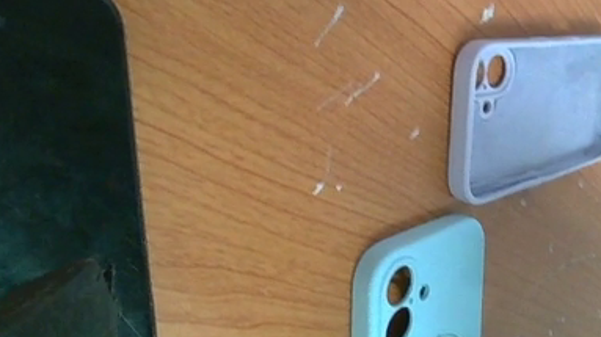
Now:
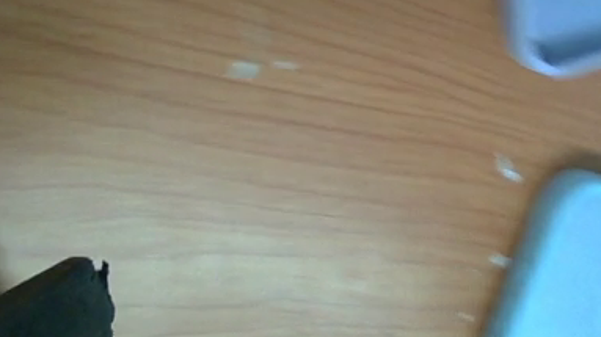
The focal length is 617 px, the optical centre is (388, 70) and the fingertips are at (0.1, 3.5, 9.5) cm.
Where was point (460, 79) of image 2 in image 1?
[424, 203]
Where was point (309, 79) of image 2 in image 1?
[350, 197]
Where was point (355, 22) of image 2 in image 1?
[378, 161]
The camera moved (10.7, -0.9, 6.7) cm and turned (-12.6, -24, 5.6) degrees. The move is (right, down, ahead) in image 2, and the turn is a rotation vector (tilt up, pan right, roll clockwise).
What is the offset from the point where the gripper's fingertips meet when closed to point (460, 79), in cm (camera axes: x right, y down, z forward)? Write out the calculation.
In image 1: (424, 203)
Lens distortion: small
Without the rotation = (424, 203) rotated by (12.6, 24, -5.6) degrees = (711, 53)
Disparity in x = 711 - 460 = 251 px
Pixels from centre = 711 - 388 = 323 px
Depth = (focal length * move right - pixels from centre * move ahead) / disparity = (617 * 10.7 - 323 * 6.7) / 251 = (6601.9 - 2164.1) / 251 = 4437.8 / 251 = 17.7 cm
Right of the camera = (x - centre x) * depth / focal length = (460 - 388) * 17.7 / 617 = 2.1 cm
Down from the camera = (y - centre y) * depth / focal length = (79 - 70) * 17.7 / 617 = 0.3 cm
Offset = (right, down, depth) - fingertips = (2.1, 0.3, 17.7) - (0.1, 3.5, 9.5) = (2.0, -3.2, 8.2) cm
Would closing now pinch that exact spot? no
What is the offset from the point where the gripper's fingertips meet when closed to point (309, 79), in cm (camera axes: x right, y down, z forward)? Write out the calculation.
In image 1: (350, 197)
Lens distortion: small
Without the rotation = (350, 197) rotated by (12.6, 24, -5.6) degrees = (624, 52)
Disparity in x = 624 - 309 = 315 px
Pixels from centre = 624 - 388 = 236 px
Depth = (focal length * move right - pixels from centre * move ahead) / disparity = (617 * 10.7 - 236 * 6.7) / 315 = (6601.9 - 1581.2) / 315 = 5020.7 / 315 = 15.9 cm
Right of the camera = (x - centre x) * depth / focal length = (309 - 388) * 15.9 / 617 = -2.0 cm
Down from the camera = (y - centre y) * depth / focal length = (79 - 70) * 15.9 / 617 = 0.2 cm
Offset = (right, down, depth) - fingertips = (-2.0, 0.2, 15.9) - (0.1, 3.5, 9.5) = (-2.1, -3.3, 6.4) cm
Would closing now pinch that exact spot? no
